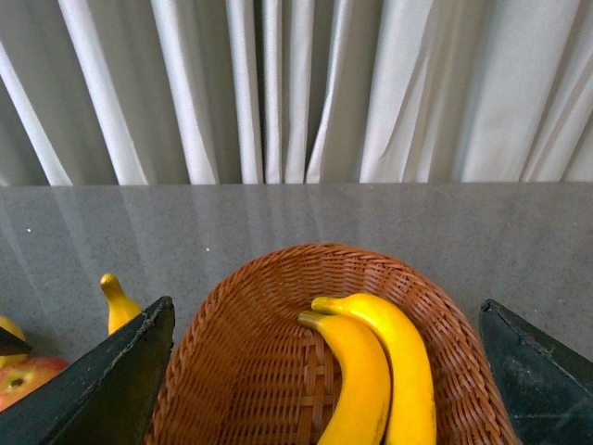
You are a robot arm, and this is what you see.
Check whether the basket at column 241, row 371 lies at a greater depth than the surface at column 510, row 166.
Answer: No.
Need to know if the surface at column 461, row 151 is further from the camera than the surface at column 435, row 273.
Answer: Yes.
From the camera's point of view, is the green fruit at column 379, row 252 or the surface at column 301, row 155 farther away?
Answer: No green fruit in view.
